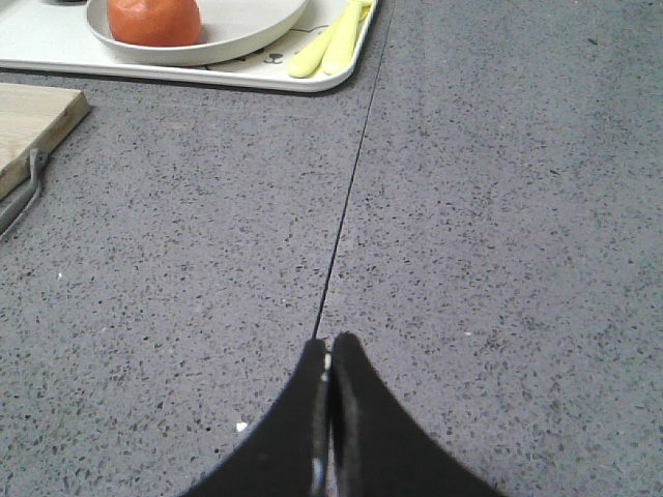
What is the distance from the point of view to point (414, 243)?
288 millimetres

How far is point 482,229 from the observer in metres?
0.293

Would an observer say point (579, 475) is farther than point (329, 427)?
Yes

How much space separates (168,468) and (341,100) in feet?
0.905

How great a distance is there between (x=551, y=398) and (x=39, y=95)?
1.274 ft

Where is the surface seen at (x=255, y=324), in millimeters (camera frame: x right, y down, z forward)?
(-37, 44, 257)

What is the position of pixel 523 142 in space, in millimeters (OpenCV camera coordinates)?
(131, -63, 345)

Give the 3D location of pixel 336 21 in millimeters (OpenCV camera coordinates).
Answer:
(7, -190, 452)

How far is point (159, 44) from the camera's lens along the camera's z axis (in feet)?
1.312

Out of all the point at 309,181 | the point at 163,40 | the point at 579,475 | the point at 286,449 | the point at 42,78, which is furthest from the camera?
the point at 42,78

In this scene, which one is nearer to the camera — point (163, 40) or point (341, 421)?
point (341, 421)

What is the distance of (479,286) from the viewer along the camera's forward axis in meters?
0.266

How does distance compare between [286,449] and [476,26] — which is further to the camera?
[476,26]

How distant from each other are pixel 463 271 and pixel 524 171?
94mm

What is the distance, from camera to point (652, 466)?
0.667 feet

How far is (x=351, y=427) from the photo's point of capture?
7.7 cm

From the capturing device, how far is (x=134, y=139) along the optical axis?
367mm

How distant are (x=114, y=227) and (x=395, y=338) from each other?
0.180m

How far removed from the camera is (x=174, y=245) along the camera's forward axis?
0.972ft

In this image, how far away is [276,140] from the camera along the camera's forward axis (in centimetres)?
35.9

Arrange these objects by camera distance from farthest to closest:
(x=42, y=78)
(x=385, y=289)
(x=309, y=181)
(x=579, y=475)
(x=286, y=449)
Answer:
1. (x=42, y=78)
2. (x=309, y=181)
3. (x=385, y=289)
4. (x=579, y=475)
5. (x=286, y=449)

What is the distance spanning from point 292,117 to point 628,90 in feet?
0.813
